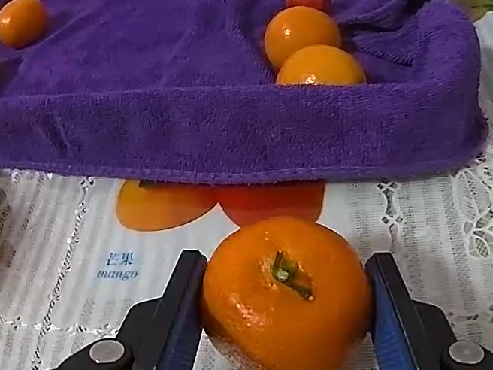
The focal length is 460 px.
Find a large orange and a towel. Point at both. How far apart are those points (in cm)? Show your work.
Large orange: pixel (287, 301), depth ≈ 9.6 cm
Towel: pixel (146, 77), depth ≈ 22.8 cm
Offset across the image ≈ 9.9 cm
Depth offset = 22.8 - 9.6 = 13.2 cm
Distance = √(offset across the image² + depth offset²) = √(9.9² + 13.2²) = 16.5 cm
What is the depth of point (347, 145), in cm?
15.2
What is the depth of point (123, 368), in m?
0.07
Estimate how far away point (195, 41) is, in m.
0.24
